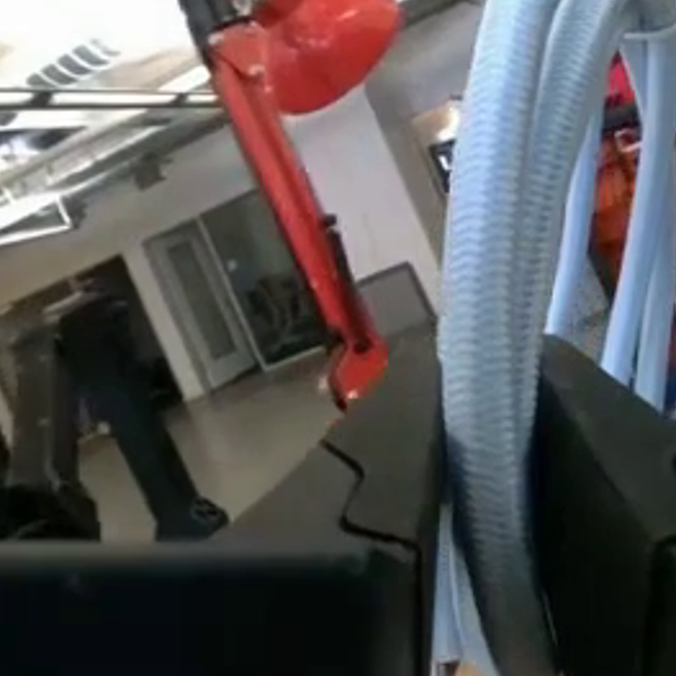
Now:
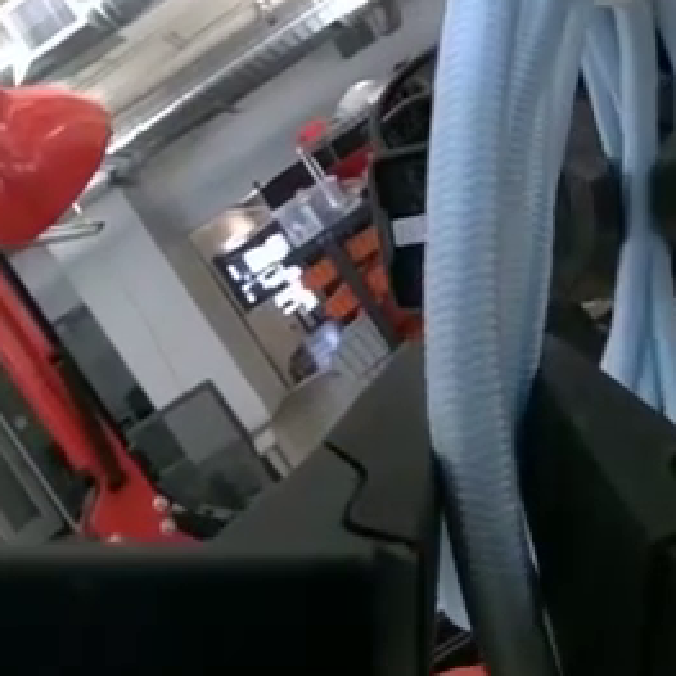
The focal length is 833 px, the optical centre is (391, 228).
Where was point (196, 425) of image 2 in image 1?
[389, 301]
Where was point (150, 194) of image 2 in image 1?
[381, 74]
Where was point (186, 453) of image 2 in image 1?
[376, 325]
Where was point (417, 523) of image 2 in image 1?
on the gripper
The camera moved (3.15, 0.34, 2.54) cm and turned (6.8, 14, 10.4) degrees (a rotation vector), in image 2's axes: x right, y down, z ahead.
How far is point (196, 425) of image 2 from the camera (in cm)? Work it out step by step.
Match in image 1: (389, 301)
Lens distortion: small
Without the rotation = (389, 301) rotated by (-6.8, -14, -10.4) degrees = (204, 424)
Parallax in x = 204 - 196 = 8 px, too small to triangulate
Estimated depth: about 348.3 cm
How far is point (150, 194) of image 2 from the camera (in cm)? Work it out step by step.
Match in image 1: (381, 74)
Lens distortion: small
Without the rotation = (381, 74) rotated by (-6.8, -14, -10.4) degrees = (156, 194)
Parallax in x = 156 - 150 = 6 px, too small to triangulate
Estimated depth: about 518.1 cm
